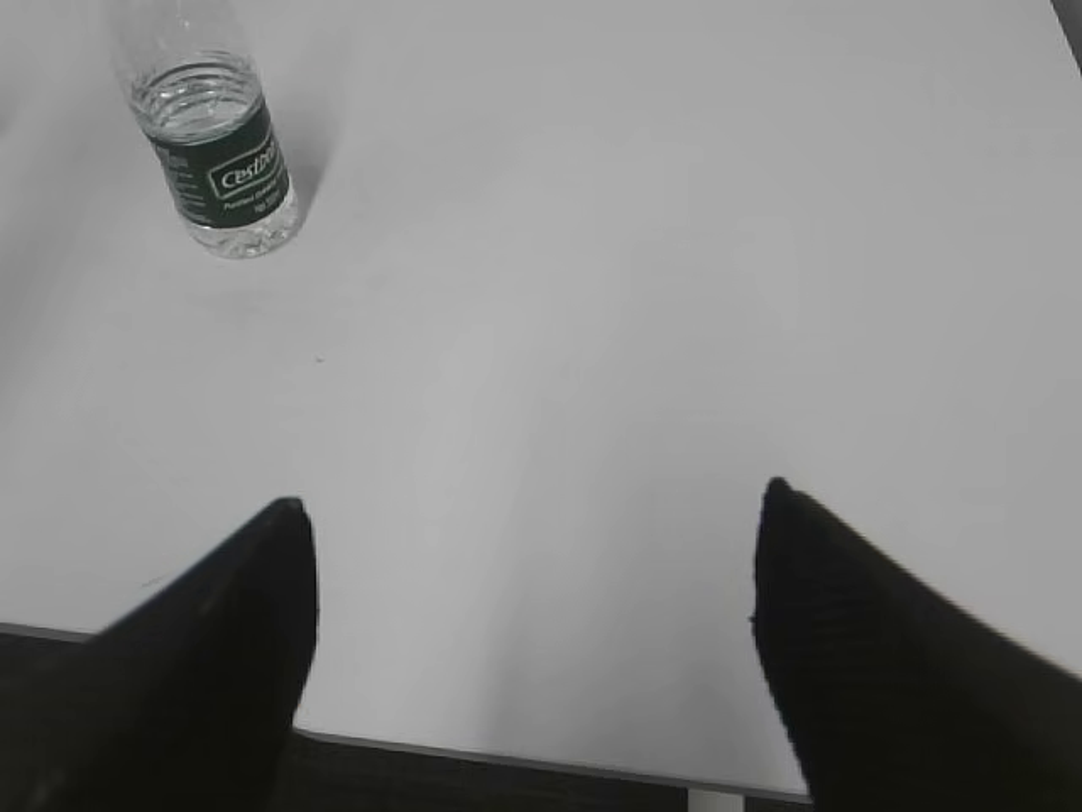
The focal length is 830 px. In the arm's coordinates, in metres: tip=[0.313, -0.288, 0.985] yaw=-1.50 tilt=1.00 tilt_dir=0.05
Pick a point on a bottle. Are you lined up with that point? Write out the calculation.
Bottle: at (217, 142)
Going straight down, the gripper lands at: (515, 766)
Error right in the picture ≈ -0.132 m
Error up in the picture ≈ 0.244 m
Picture right, in the arm's axes = (cos(yaw), sin(yaw)) = (cos(-1.50), sin(-1.50)) = (0.071, -0.997)
Picture up, in the arm's axes = (-sin(yaw), cos(yaw)) = (0.997, 0.071)
Move = error right × picture right + error up × picture up = -0.132 × (0.071, -0.997) + 0.244 × (0.997, 0.071) = (0.234, 0.149) m
Target = tip + move = (0.313, -0.288) + (0.234, 0.149) = (0.547, -0.139) m
Distance to move = √(0.234² + 0.149²) = 0.277 m
Lined up (within 0.02 m)? 0.277 ≥ 0.02, so no
